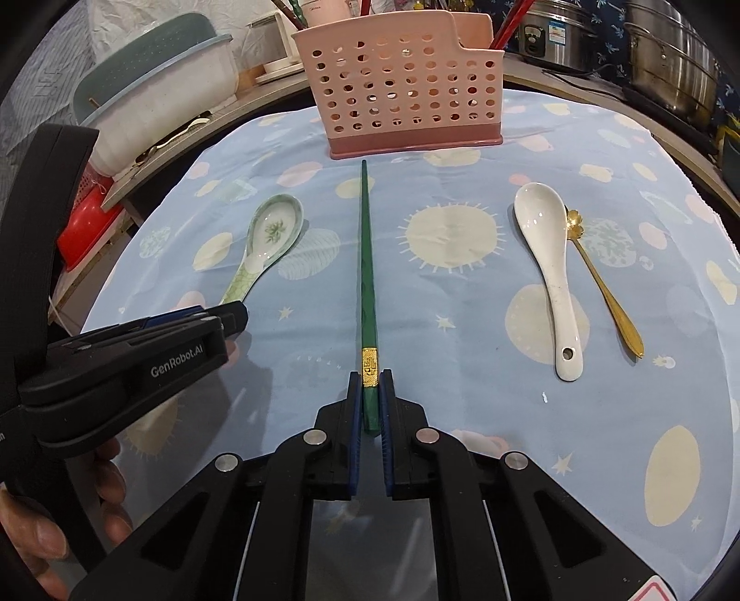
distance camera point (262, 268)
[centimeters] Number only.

19.4

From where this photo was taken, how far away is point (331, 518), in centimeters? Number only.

10.0

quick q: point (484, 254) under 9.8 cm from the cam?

Nope

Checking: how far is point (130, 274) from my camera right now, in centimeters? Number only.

24.3

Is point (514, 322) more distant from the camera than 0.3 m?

Nope

